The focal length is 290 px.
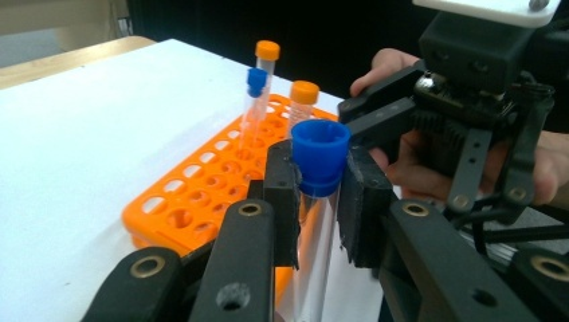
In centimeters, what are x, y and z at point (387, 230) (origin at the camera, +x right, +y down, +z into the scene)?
(2.7, 1.8, 7.5)

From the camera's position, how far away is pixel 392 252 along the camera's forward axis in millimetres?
73

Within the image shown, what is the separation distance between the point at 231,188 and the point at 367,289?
0.140 meters

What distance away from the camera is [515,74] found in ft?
0.429

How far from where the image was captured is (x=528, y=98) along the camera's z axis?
14.1 cm

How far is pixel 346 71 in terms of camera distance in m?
1.040

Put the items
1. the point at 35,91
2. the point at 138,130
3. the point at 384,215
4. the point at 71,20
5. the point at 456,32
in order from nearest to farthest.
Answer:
the point at 384,215, the point at 456,32, the point at 138,130, the point at 35,91, the point at 71,20

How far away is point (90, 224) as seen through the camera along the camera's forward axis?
0.794 feet

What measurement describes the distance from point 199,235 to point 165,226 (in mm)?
24

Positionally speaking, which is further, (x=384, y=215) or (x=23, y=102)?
(x=23, y=102)

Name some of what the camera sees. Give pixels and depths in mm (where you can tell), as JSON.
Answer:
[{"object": "orange rack", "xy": [201, 207], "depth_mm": 217}, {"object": "clear blue-capped tube", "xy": [320, 167]}]

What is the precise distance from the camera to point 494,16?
0.111m

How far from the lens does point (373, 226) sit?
0.264 feet

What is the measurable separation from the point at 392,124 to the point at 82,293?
23.4 centimetres

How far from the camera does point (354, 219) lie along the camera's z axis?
0.266 feet

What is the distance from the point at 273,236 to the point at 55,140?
0.349 metres

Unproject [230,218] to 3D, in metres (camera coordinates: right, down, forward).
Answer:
(-0.013, 0.014, 0.069)

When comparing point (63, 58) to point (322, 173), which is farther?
point (63, 58)
